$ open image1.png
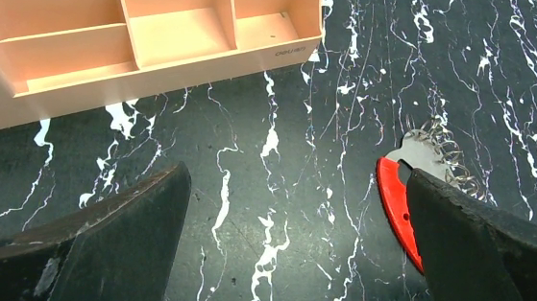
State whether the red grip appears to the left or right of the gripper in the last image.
right
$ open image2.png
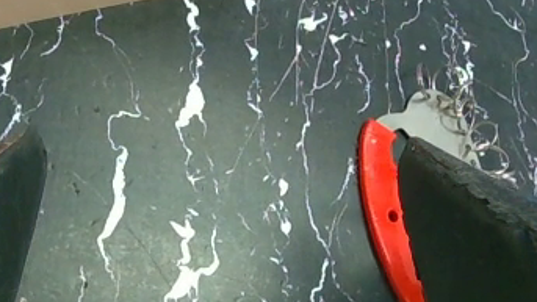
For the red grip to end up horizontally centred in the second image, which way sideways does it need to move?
left
